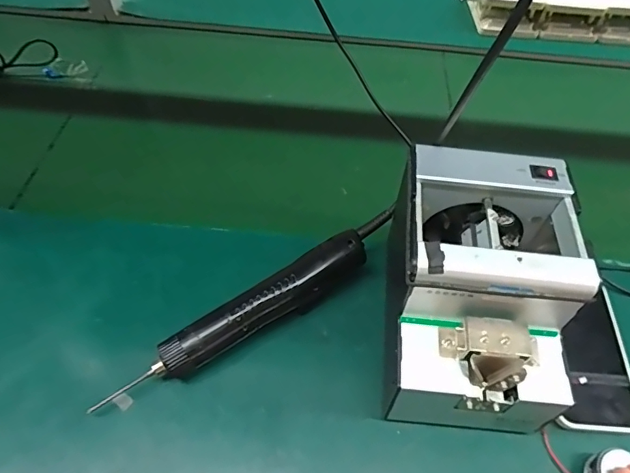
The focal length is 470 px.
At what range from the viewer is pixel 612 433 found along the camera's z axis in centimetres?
37.2

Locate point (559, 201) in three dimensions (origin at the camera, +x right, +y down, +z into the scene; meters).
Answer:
(0.191, -0.027, 0.352)

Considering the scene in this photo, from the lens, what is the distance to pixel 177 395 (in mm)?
395

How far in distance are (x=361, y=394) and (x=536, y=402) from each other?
14.1 cm

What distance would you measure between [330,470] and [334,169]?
12.99 inches

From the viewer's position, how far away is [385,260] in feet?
1.591

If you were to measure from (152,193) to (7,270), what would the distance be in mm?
186

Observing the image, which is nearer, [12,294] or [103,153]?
[12,294]

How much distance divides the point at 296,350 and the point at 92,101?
0.461m

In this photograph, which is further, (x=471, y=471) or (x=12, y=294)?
(x=12, y=294)

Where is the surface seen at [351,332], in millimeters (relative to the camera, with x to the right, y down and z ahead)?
(34, 89, 429)

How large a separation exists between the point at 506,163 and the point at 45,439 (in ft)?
1.382

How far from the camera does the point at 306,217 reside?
55.3 centimetres

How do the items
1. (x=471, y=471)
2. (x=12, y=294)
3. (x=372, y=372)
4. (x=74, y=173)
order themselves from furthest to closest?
(x=74, y=173) > (x=12, y=294) > (x=372, y=372) > (x=471, y=471)

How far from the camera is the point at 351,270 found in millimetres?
442

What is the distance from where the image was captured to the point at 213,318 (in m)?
0.402

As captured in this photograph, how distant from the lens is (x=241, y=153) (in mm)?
603

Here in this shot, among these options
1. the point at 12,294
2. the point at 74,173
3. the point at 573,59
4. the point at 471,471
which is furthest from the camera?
the point at 573,59

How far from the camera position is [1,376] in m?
0.402

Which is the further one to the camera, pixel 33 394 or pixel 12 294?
pixel 12 294

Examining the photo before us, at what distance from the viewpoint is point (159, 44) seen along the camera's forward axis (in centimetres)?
78.4

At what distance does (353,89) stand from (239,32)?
205mm

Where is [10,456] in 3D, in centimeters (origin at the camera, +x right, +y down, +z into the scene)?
(-23.0, 16.6, 36.9)
